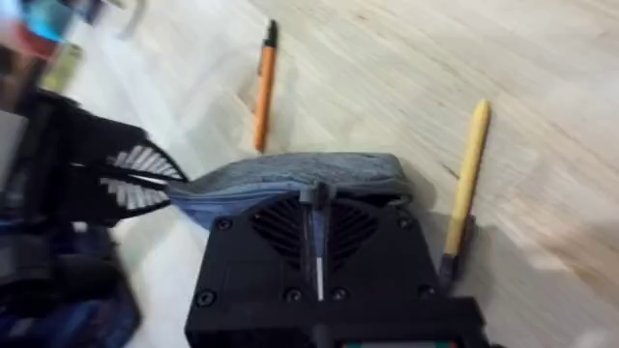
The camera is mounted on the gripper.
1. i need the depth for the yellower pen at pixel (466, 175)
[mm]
I'd say 253 millimetres.
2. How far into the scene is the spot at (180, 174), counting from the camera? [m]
It's roughly 0.329 metres from the lens.
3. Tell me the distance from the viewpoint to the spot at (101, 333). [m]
The camera is 0.472 metres from the spot at (101, 333).
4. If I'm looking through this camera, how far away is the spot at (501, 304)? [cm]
Roughly 23.6 centimetres.
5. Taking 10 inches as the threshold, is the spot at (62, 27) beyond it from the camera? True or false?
True.
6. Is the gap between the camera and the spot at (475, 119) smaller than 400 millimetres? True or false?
True.
